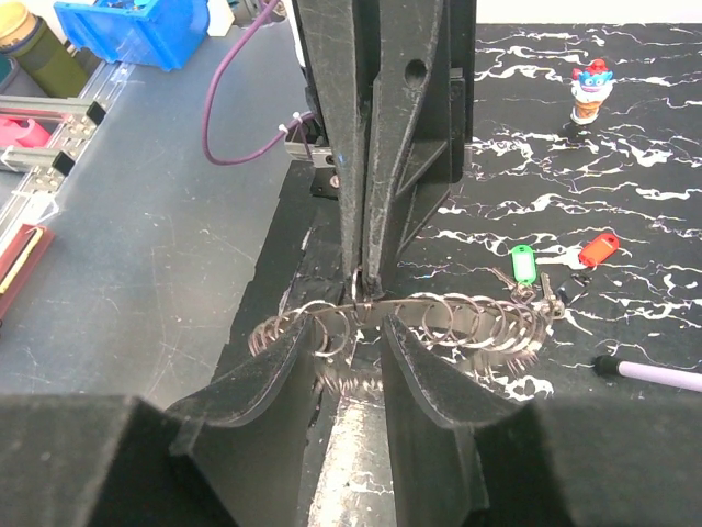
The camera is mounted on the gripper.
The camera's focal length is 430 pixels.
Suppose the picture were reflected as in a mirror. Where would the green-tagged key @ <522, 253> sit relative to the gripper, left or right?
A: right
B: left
B
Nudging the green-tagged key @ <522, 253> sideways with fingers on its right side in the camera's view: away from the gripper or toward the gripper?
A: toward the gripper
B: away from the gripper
A
